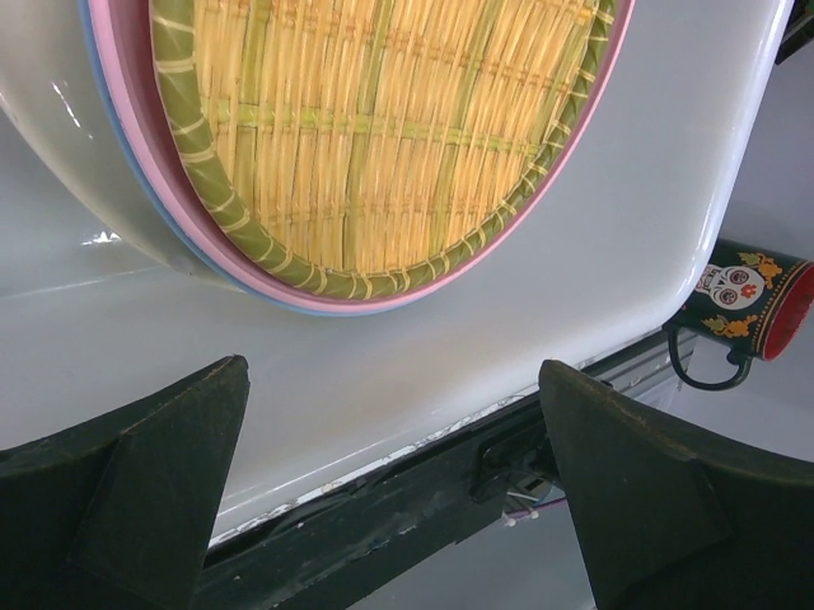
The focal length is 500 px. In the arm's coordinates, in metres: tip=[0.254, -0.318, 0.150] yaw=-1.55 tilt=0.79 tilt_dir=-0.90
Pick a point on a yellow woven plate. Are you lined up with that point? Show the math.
Yellow woven plate: pixel (363, 140)
Going straight down, the gripper lands at: (319, 320)
Error right in the picture ≈ 0.022 m
Error up in the picture ≈ 0.061 m
Picture right, in the arm's axes = (cos(yaw), sin(yaw)) = (cos(-1.55), sin(-1.55)) = (0.021, -1.000)
Picture up, in the arm's axes = (-sin(yaw), cos(yaw)) = (1.000, 0.021)
Move = error right × picture right + error up × picture up = 0.022 × (0.021, -1.000) + 0.061 × (1.000, 0.021) = (0.061, -0.021) m
Target = tip + move = (0.254, -0.318) + (0.061, -0.021) = (0.315, -0.339) m
Distance to move = √(0.061² + (-0.021)²) = 0.065 m
Lined up (within 0.02 m)? 0.065 ≥ 0.02, so no
